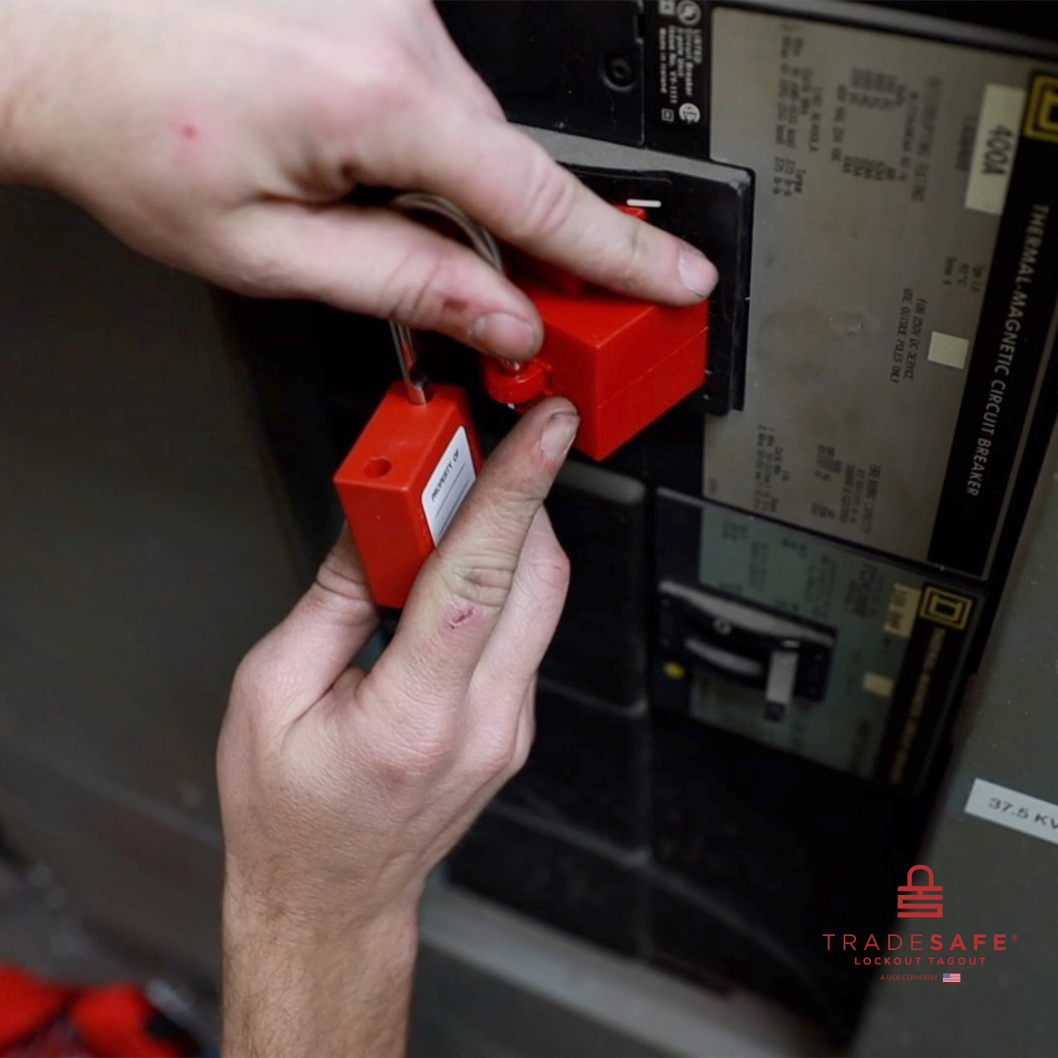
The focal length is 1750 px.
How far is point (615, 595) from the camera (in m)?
0.492
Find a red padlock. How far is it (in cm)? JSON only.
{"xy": [411, 454], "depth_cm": 39.4}
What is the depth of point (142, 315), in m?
0.442
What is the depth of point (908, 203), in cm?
35.9
